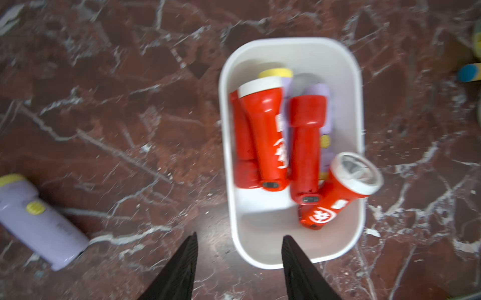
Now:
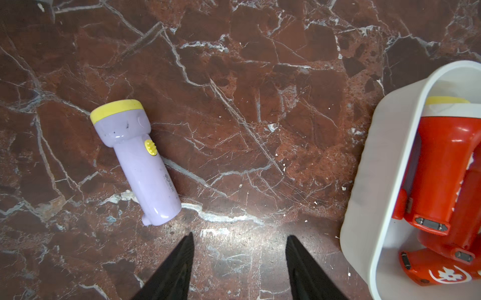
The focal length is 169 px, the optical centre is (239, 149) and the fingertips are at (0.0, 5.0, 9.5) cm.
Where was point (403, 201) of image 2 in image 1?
[255, 171]
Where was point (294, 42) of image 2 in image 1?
[137, 69]
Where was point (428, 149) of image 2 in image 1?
[252, 124]
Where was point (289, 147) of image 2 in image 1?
[168, 158]
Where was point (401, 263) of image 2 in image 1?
[298, 217]
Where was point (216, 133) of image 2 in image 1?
[100, 171]
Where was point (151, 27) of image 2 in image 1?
[8, 107]
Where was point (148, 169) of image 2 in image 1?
[37, 226]
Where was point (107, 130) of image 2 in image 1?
out of view
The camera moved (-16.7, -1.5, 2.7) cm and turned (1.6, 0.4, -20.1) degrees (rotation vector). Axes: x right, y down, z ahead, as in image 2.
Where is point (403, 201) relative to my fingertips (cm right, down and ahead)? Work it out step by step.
Same point in image 1: (255, 171)
Lens distortion: small
Corrected for the turn = (255, 171) rotated by (-1.6, -0.4, 20.1) degrees = (245, 180)
Disparity in x = 245 − 403 = -158 px
Pixels from centre = 245 − 239 = 6 px
Depth = (focal length × move right − pixels from centre × move ahead) ÷ disparity = (169 × (-16.7) − 6 × 2.7) ÷ (-158) = (-2822.3 − 16.2) ÷ (-158) = -2838.5 ÷ (-158) = 18.0 cm
Right of the camera ≈ 17.6 cm
Down from the camera ≈ 5.2 cm
From the fingertips = (right, down, depth) − fingertips = (17.6, 5.2, 18.0) − (0.0, 5.0, 9.5) = (17.6, 0.2, 8.5) cm
Would the fingertips close on that exact spot? no
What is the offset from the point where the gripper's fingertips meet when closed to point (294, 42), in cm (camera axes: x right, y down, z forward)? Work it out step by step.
Same point in image 1: (137, 69)
Lens distortion: small
Corrected for the turn = (137, 69) rotated by (-1.6, -0.4, 20.1) degrees = (170, 45)
Disparity in x = 170 − 294 = -124 px
Pixels from centre = 170 − 239 = -69 px
Depth = (focal length × move right − pixels from centre × move ahead) ÷ disparity = (169 × (-16.7) − (-69) × 2.7) ÷ (-124) = (-2822.3 − (-186.3)) ÷ (-124) = -2636 ÷ (-124) = 21.3 cm
Right of the camera ≈ 7.0 cm
Down from the camera ≈ -12.8 cm
From the fingertips = (right, down, depth) − fingertips = (7.0, -12.8, 21.3) − (0.0, 5.0, 9.5) = (7.0, -17.8, 11.8) cm
Would the fingertips close on that exact spot? no
